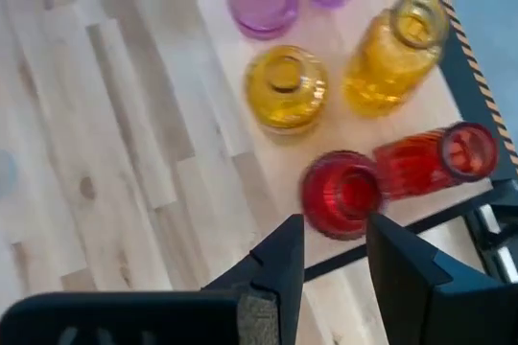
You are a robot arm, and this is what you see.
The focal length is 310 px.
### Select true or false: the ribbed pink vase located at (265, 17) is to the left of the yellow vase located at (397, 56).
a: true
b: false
a

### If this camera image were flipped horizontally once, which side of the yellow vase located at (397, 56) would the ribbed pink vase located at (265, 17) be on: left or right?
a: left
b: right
b

